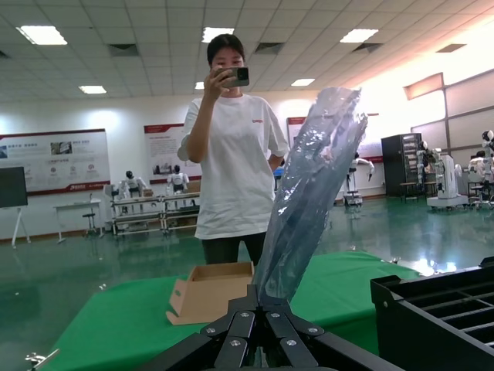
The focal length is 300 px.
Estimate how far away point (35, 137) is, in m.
7.843
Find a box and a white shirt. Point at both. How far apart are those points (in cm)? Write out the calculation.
Box: pixel (199, 297), depth ≈ 99.5 cm
White shirt: pixel (237, 182), depth ≈ 134.3 cm
Offset across the image ≈ 40.1 cm
Depth offset = 134.3 − 99.5 = 34.8 cm
Straight-line distance = √(offset across the image² + depth offset²) = √(40.1² + 34.8²) = 53.1 cm
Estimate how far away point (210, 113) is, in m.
1.221
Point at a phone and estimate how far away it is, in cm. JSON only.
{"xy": [241, 73], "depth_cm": 119.8}
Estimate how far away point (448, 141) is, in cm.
812.5
